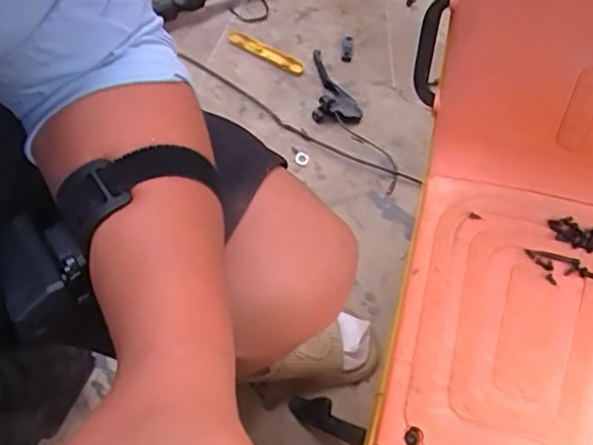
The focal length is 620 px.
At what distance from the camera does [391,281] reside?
939 millimetres

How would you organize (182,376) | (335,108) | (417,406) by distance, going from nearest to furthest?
1. (182,376)
2. (417,406)
3. (335,108)

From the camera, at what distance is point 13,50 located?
29.9cm

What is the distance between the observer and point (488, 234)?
27.68 inches

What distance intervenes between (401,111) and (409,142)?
0.06 meters

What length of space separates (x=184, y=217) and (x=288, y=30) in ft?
2.76

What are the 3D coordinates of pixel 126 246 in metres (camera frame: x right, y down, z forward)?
(-0.078, 0.011, 0.281)

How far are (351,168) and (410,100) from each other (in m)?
0.16

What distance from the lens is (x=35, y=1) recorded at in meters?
0.28

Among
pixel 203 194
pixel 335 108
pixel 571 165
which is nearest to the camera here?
pixel 203 194

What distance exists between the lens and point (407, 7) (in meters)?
1.08

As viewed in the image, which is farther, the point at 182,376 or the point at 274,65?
the point at 274,65

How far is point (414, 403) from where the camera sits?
624 millimetres

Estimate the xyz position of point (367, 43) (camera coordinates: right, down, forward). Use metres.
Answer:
(0.121, -0.306, 1.062)

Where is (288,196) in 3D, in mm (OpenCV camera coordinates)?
(-5, -17, 407)

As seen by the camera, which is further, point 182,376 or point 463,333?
point 463,333

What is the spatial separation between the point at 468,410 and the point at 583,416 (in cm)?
10.5

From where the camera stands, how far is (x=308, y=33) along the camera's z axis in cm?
106.7

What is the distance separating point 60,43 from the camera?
0.31 metres

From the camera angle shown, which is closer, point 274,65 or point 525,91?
point 525,91

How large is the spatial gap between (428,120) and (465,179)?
308 mm

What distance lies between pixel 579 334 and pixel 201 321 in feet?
1.69

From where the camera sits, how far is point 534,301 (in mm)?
668
